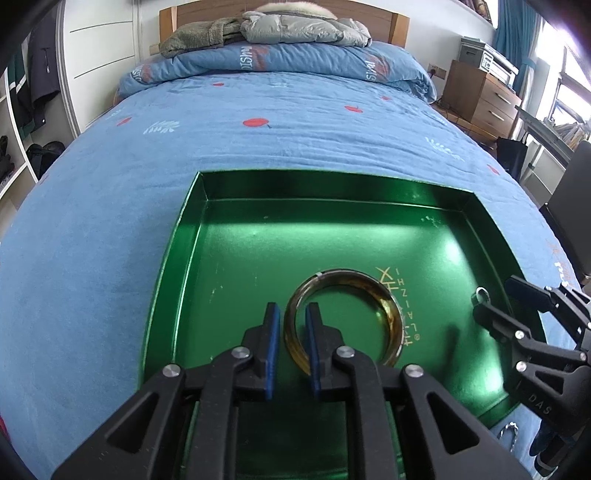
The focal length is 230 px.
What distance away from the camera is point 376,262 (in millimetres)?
168

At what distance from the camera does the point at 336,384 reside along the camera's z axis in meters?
0.067

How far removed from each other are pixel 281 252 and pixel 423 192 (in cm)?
15.9

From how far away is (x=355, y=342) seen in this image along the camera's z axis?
128mm

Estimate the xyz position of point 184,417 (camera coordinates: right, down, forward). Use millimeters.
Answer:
(-38, 59, 57)

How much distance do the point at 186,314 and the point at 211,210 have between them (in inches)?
3.76

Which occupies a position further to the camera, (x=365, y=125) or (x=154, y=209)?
(x=365, y=125)

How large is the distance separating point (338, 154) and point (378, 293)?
20.2 cm

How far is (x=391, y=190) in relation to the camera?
0.199 metres

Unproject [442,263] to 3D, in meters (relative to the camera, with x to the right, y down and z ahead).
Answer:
(0.135, 0.013, 0.172)

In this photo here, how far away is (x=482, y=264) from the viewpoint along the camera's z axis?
0.573 ft

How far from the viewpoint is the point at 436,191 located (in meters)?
0.199

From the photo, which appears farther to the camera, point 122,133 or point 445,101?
point 445,101

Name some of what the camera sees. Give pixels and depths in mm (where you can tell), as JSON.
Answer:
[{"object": "small silver ring", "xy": [482, 293]}, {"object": "brown amber bangle", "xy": [384, 295]}, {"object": "green tray", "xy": [192, 206], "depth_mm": 161}, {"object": "wooden dresser", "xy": [480, 96]}]

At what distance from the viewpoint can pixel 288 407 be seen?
103mm

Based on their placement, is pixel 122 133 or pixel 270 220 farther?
pixel 122 133

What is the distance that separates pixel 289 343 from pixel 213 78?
0.908 metres

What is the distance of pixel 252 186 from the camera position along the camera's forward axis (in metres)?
0.191
